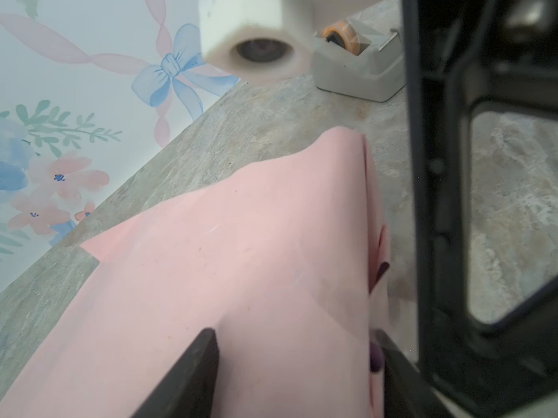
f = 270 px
What distance along the pointing axis separates the jaws from the grey tape dispenser at 359,66?
(A) 21.3 centimeters (B) 13.4 centimeters (C) 8.5 centimeters (D) 33.8 centimeters
Answer:
(A) 21.3 centimeters
sideways and vertical correction to aim the gripper at the grey tape dispenser at 359,66?
(A) 5.9 centimeters left, then 6.7 centimeters down (B) 5.9 centimeters left, then 6.7 centimeters up (C) 5.9 centimeters right, then 6.7 centimeters down (D) 5.9 centimeters right, then 6.7 centimeters up
Answer:
(D) 5.9 centimeters right, then 6.7 centimeters up
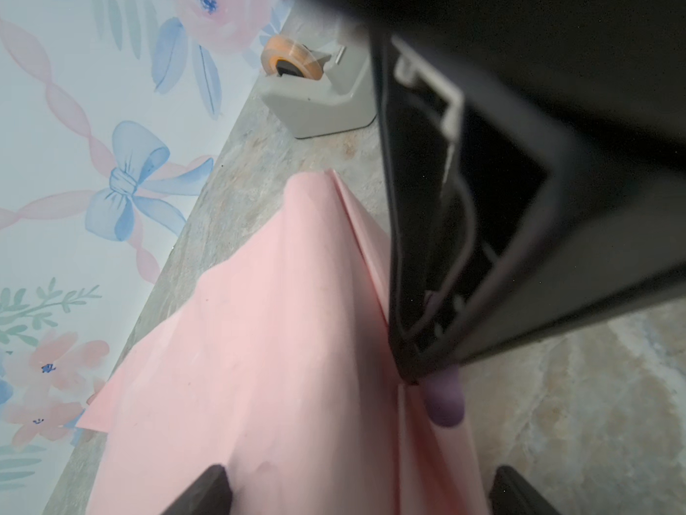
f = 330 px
What distance along the pointing axis separates the jaws from the grey tape dispenser at 316,101?
(A) 90.0 centimeters (B) 21.7 centimeters (C) 56.0 centimeters (D) 34.9 centimeters
Answer:
(B) 21.7 centimeters
sideways and vertical correction to aim the gripper at the grey tape dispenser at 316,101?
(A) 3.7 centimeters left, then 9.5 centimeters up (B) 3.7 centimeters right, then 9.5 centimeters up (C) 3.7 centimeters left, then 9.5 centimeters down (D) 3.7 centimeters right, then 9.5 centimeters down
Answer:
(A) 3.7 centimeters left, then 9.5 centimeters up
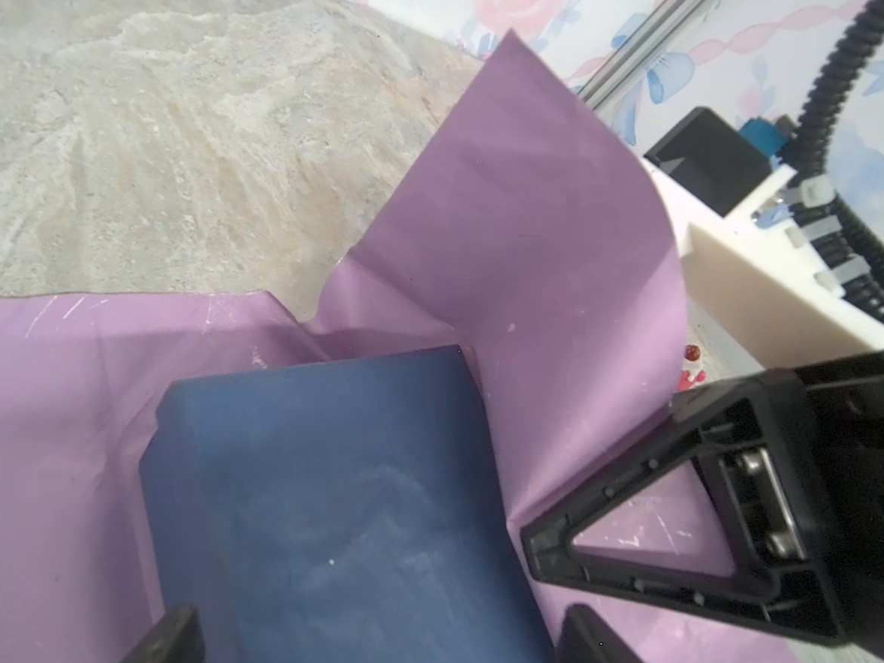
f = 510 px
What distance along the pointing axis separates the jaws from the gift box at 347,526?
(A) 25.3 centimeters (B) 12.1 centimeters (C) 5.8 centimeters (D) 2.8 centimeters
Answer:
(C) 5.8 centimeters
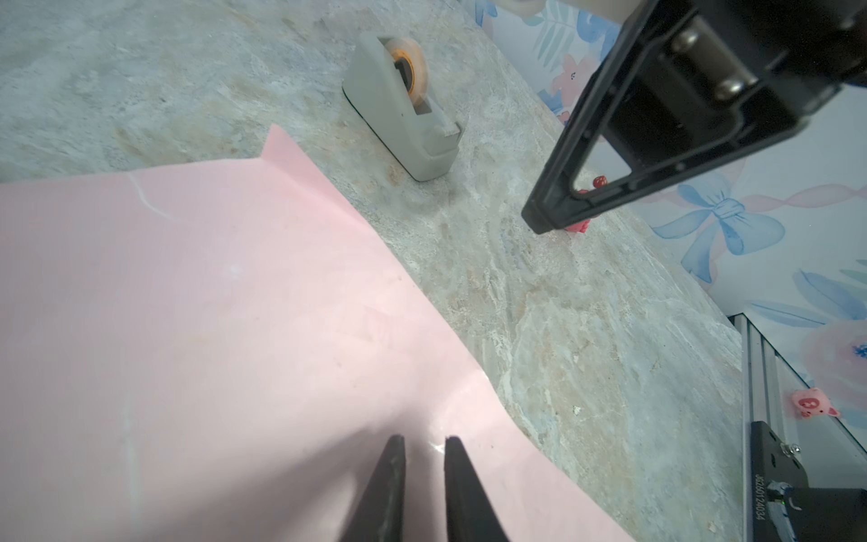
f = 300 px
What distance along the pointing axis separates the jaws from the grey tape dispenser?
(A) 22.4 centimeters (B) 14.8 centimeters (C) 34.0 centimeters
Answer:
(A) 22.4 centimeters
